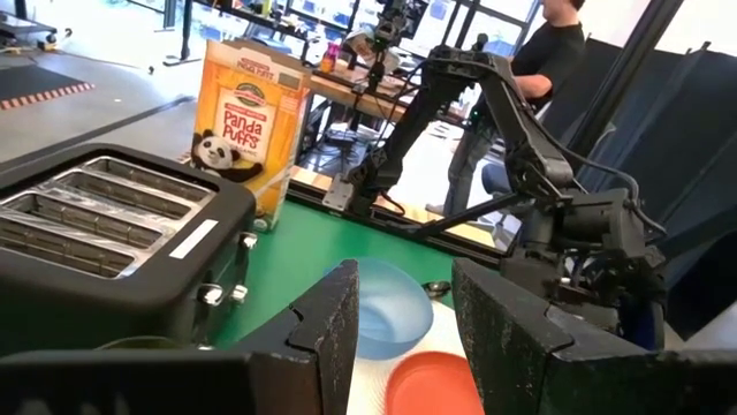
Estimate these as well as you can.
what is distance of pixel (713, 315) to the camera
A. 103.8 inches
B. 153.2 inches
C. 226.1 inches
A. 103.8 inches

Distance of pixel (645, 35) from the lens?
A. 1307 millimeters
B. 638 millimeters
B. 638 millimeters

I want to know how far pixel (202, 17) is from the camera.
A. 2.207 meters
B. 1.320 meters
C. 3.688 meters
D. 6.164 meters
C. 3.688 meters

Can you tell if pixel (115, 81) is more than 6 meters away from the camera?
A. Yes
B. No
B. No

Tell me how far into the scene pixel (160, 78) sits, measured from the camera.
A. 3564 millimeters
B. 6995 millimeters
A. 3564 millimeters

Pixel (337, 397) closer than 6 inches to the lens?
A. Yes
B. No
A. Yes

